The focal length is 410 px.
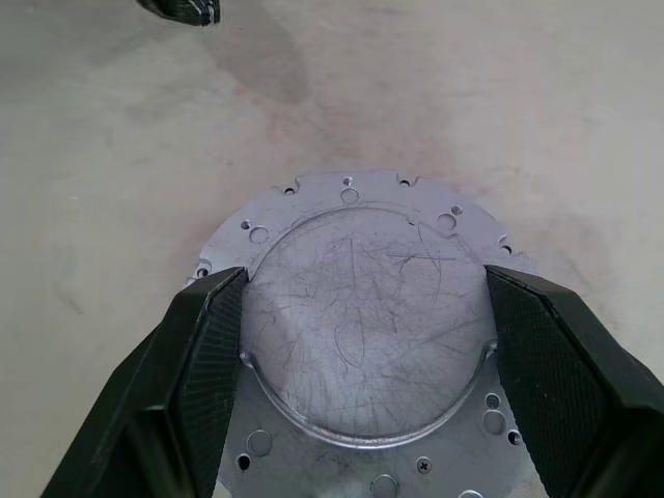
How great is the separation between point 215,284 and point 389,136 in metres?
0.12

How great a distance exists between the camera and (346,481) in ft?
0.27

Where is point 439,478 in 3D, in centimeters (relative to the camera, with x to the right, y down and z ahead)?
(2.3, 4.6, 8.3)

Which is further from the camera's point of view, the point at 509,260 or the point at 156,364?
the point at 509,260

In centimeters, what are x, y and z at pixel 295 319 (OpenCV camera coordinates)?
(-0.8, 1.7, 9.8)

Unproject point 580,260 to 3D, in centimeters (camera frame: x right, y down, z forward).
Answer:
(9.0, 0.4, 14.6)

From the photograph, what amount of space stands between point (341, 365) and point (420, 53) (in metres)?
0.17

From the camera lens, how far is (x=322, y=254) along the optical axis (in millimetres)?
105

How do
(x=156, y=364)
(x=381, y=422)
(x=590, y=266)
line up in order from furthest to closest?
(x=590, y=266)
(x=381, y=422)
(x=156, y=364)

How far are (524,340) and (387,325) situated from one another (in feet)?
0.10

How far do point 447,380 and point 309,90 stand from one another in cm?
14.9

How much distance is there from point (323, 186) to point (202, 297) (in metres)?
0.05

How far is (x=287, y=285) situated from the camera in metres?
0.10

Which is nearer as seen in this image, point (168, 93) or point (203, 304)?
point (203, 304)

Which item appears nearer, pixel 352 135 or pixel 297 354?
pixel 297 354

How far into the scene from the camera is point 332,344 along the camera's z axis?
0.311 feet

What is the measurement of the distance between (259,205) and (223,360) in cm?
4.7

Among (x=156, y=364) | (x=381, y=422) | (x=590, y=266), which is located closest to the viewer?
(x=156, y=364)

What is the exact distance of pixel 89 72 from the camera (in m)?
0.20

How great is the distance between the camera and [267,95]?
192 millimetres

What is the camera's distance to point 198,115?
188 mm

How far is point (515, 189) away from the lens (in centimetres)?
16.2

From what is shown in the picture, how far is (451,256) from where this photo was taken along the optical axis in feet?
0.34
